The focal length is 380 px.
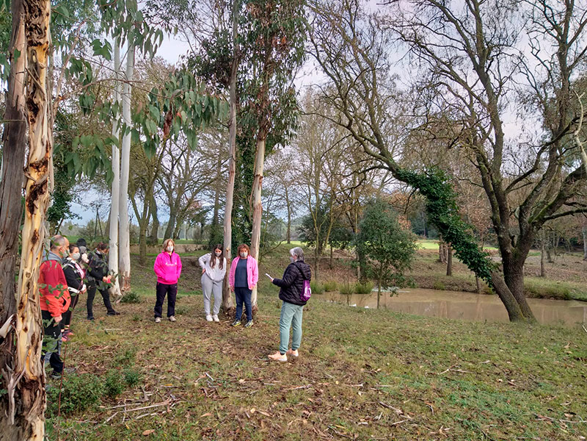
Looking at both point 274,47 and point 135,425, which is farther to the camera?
point 274,47

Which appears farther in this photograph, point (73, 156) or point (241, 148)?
point (241, 148)

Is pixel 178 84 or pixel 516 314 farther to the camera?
pixel 516 314

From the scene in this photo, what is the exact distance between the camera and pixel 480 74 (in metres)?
13.2

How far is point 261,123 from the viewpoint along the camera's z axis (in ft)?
27.6

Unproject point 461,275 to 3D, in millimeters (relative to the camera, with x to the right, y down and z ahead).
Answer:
(11859, 3901, 26750)

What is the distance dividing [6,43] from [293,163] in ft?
66.1

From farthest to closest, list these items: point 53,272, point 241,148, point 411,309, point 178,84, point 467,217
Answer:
point 467,217
point 411,309
point 241,148
point 53,272
point 178,84

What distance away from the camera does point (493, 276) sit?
12828 millimetres

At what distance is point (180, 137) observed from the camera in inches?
814

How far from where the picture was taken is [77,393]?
3.87 m

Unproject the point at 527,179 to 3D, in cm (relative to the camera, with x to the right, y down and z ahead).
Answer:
(900, -156, 1459)

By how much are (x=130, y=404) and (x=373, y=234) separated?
42.6 feet

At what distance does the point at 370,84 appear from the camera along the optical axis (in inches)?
530

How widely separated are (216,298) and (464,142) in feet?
28.3

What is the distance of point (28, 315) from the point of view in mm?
2150

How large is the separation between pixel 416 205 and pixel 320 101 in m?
10.5

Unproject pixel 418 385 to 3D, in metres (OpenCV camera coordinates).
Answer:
(1.71, 2.25, 5.20)

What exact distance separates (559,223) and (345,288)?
19.0m

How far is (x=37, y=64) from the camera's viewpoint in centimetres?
223

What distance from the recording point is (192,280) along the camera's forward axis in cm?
2019

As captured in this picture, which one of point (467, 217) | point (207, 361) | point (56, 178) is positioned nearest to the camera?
point (207, 361)

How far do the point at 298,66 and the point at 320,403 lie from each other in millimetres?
7126
